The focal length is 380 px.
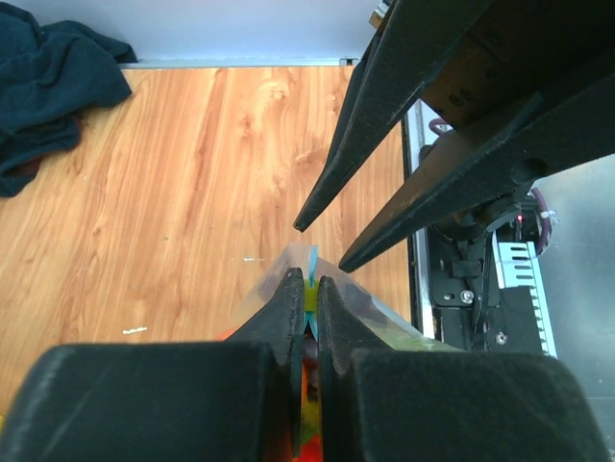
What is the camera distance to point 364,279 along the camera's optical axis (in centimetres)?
41.1

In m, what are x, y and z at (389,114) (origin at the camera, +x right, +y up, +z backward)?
(0.023, 0.036, -0.112)

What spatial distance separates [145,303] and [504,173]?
0.400 m

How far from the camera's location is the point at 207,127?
504 mm

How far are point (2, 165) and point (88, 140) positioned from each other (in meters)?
0.102

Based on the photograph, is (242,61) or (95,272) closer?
(95,272)

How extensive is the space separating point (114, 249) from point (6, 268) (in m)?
0.131

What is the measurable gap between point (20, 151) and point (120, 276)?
218mm

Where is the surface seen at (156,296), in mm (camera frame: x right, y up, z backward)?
(-175, -69, -416)

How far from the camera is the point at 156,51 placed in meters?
0.608

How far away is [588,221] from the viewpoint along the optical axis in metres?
0.420

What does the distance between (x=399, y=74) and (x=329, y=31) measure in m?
0.528

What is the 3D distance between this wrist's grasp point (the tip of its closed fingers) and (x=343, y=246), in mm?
280

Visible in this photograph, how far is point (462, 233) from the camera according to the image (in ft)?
1.269

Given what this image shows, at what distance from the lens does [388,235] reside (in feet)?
0.454

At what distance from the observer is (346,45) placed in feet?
1.915

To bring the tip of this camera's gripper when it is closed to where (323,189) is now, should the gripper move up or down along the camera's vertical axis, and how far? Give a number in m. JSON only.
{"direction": "up", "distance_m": 0.035}

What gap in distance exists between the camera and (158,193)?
1.534 feet

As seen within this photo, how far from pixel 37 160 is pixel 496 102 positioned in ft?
1.860

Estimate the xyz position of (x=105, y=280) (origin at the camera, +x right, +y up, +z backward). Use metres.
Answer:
(-0.239, -0.053, -0.427)

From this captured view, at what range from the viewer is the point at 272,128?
49.7 cm

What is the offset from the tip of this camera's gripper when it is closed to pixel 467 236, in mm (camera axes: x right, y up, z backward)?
(161, 17, -241)

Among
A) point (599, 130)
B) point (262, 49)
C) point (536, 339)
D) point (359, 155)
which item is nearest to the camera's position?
point (599, 130)

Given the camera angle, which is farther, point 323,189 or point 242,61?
point 242,61

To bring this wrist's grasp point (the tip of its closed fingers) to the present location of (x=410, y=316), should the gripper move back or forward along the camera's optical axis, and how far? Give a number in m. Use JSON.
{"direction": "forward", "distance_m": 0.245}

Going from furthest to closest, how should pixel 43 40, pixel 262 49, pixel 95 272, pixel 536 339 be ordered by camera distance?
pixel 262 49 → pixel 43 40 → pixel 95 272 → pixel 536 339
